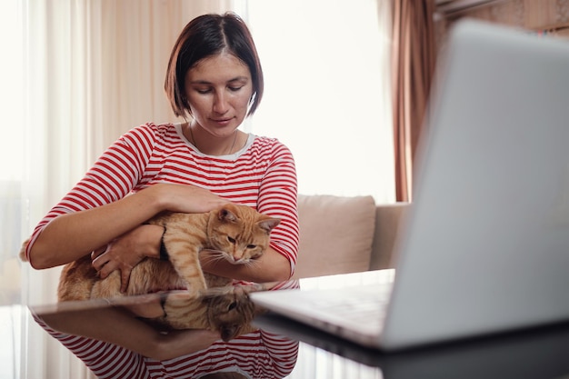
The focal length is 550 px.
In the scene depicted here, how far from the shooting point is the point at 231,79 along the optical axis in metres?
1.36

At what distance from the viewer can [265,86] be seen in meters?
3.26

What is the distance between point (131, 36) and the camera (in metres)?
2.83

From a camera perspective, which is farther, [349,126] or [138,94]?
[349,126]

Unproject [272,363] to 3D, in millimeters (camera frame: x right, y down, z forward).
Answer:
(-10, 144, 454)

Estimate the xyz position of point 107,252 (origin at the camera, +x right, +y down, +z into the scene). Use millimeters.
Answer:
(-374, 133, 1160)

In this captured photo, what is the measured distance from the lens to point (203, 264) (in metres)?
1.22

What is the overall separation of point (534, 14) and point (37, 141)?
3211mm

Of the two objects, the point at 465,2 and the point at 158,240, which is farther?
the point at 465,2

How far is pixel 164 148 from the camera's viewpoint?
1.41 meters

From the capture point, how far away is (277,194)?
1.43 m

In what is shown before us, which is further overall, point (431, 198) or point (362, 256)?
point (362, 256)

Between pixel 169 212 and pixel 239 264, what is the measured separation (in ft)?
0.65

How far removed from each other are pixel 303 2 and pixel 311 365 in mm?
3288

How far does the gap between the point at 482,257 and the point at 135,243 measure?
0.85 meters

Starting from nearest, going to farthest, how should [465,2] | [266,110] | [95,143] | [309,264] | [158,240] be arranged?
[158,240], [309,264], [95,143], [266,110], [465,2]

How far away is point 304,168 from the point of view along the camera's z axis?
3416 millimetres

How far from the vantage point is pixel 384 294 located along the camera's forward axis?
0.65 meters

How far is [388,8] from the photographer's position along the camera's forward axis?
3.90 m

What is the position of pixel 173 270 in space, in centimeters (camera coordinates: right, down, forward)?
(-24, 17, 119)

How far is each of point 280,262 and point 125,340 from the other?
812 millimetres

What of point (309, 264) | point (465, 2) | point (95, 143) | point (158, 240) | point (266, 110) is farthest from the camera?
point (465, 2)

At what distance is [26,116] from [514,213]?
2.57 m
